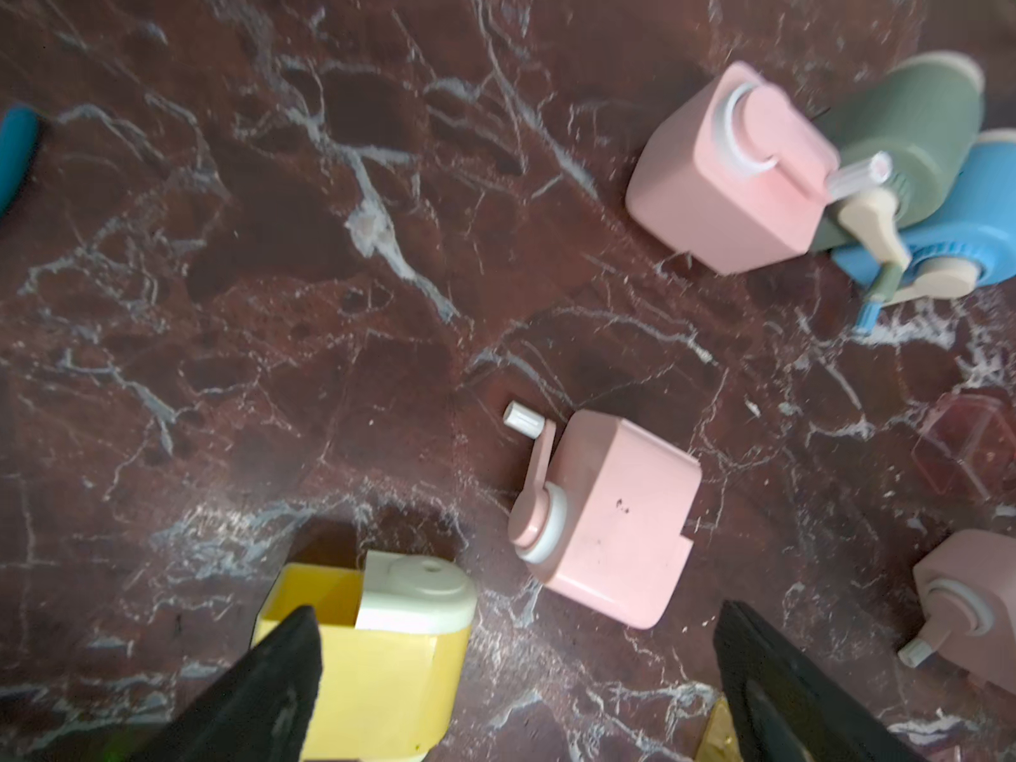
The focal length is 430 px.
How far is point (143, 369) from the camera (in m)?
0.180
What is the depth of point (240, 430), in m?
0.191
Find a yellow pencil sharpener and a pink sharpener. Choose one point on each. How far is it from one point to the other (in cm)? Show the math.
Yellow pencil sharpener: pixel (385, 665), depth ~ 16.5 cm
Pink sharpener: pixel (609, 520), depth ~ 18.5 cm
Gap in the image plane ~ 10.2 cm
Depth gap = 18.5 - 16.5 = 2.0 cm
Straight-line distance = sqrt(gap in the image plane**2 + depth gap**2) = sqrt(10.2**2 + 2.0**2) = 10.4 cm
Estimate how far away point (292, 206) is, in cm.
19.5
